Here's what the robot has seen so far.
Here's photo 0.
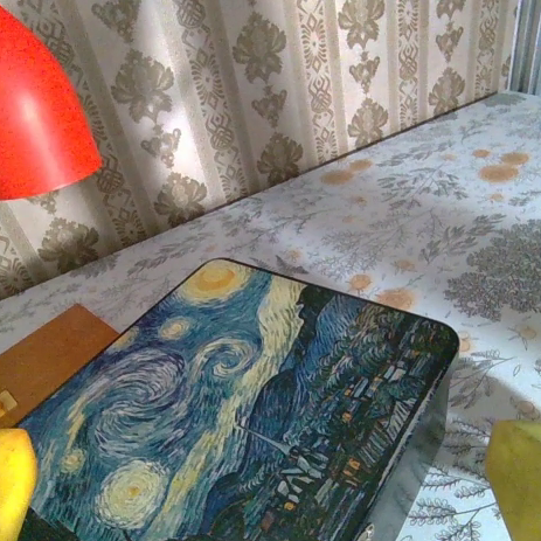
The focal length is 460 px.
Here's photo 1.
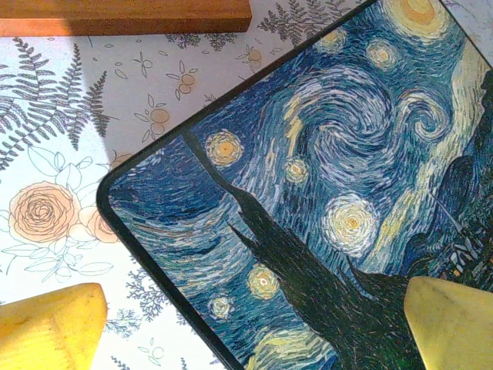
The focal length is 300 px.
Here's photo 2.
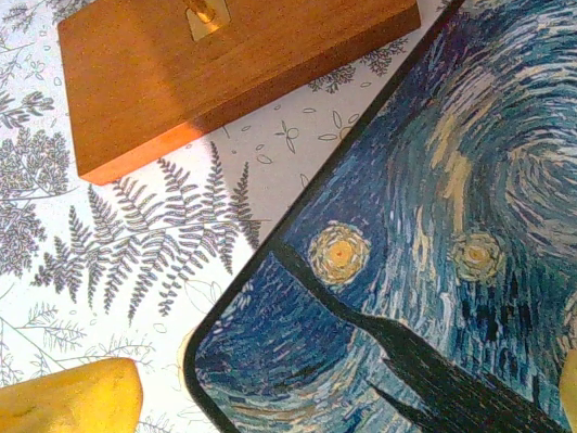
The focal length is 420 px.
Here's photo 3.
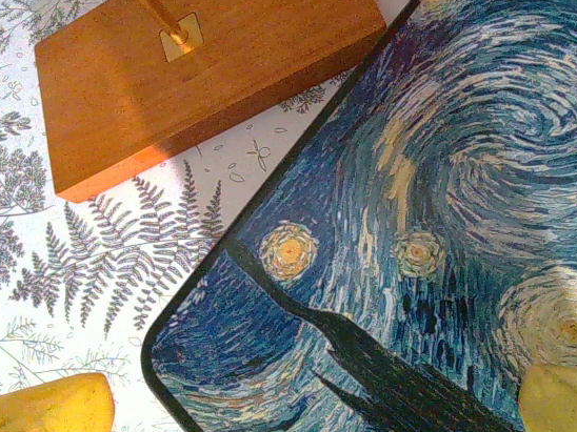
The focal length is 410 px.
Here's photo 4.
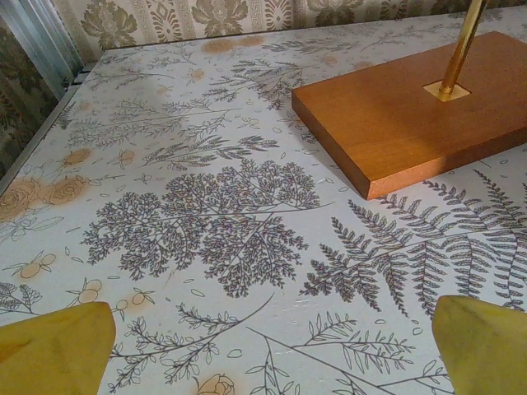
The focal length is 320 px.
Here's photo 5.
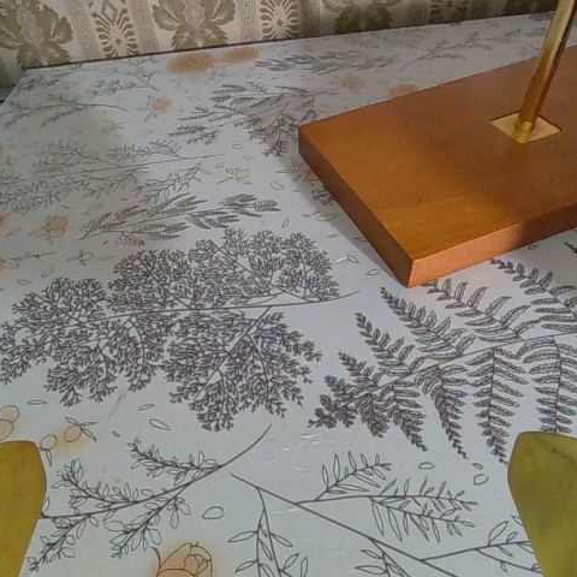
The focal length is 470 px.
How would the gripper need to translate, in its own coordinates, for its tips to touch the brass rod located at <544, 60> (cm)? Right 12.9cm, up 7.3cm and forward 17.5cm
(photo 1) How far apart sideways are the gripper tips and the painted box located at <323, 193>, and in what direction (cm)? Right 3.5cm
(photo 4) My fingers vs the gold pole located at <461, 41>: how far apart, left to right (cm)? Right 13.2cm
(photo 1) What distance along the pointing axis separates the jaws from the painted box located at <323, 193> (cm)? 6.4cm
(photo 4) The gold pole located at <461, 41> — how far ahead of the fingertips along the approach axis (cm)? 17.4cm
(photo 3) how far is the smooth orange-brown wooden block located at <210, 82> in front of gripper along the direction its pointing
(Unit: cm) 17.5cm
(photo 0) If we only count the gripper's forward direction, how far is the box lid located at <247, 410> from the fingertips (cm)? 10.1cm
